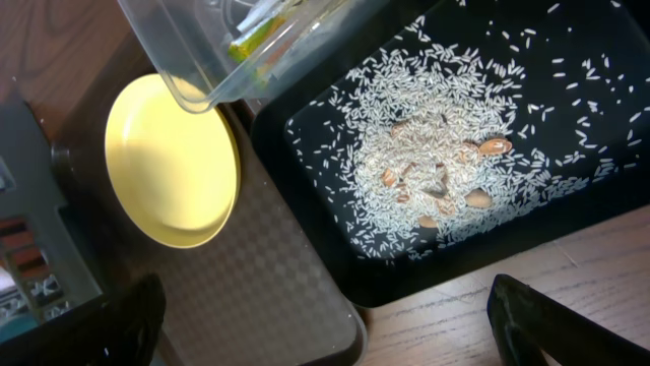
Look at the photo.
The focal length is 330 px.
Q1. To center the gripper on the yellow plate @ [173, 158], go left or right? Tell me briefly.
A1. Left, I think.

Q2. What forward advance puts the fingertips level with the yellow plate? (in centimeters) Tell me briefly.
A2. Around 26.9cm forward.

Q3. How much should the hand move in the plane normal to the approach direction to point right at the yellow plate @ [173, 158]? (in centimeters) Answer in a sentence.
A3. Go 16.7cm left and 5.7cm down.

